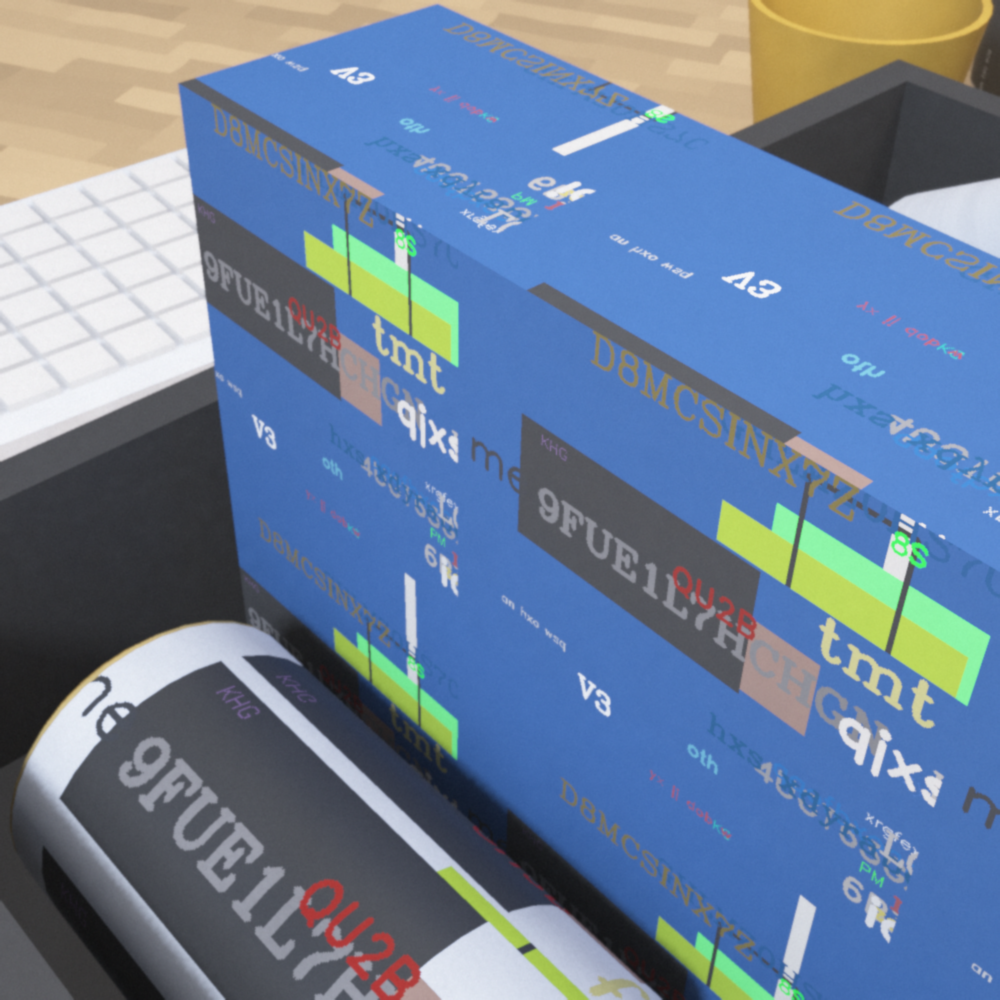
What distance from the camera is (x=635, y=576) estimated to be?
213 mm

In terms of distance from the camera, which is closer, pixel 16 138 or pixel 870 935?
pixel 870 935

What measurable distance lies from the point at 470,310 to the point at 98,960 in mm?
140

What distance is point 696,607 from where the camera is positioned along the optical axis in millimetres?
205

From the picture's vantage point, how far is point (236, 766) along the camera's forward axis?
25.3 cm

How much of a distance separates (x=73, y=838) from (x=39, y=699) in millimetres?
81

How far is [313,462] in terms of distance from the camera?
277 millimetres

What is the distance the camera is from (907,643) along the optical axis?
0.18 meters

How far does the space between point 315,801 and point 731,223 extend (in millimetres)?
118

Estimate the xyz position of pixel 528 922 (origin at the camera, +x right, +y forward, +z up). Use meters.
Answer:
(0.005, 0.235, -0.068)

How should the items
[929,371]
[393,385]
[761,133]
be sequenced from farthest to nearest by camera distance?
[761,133] > [393,385] > [929,371]

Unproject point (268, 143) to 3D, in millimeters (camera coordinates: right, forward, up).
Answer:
(-38, 240, 59)

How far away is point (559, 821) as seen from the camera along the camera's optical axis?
10.35 inches

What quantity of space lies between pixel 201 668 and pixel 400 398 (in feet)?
0.23

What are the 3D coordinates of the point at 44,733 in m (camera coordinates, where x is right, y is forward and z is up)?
(-0.085, 0.269, -0.043)

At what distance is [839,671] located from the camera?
187 millimetres

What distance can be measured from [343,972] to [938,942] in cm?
9.0

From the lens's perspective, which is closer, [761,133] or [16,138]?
[761,133]

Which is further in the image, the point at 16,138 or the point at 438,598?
the point at 16,138

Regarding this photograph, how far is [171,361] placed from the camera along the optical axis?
1.455 ft

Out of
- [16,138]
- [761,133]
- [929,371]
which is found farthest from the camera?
[16,138]

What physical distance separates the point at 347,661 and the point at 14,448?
164 millimetres

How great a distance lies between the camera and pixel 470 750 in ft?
0.91
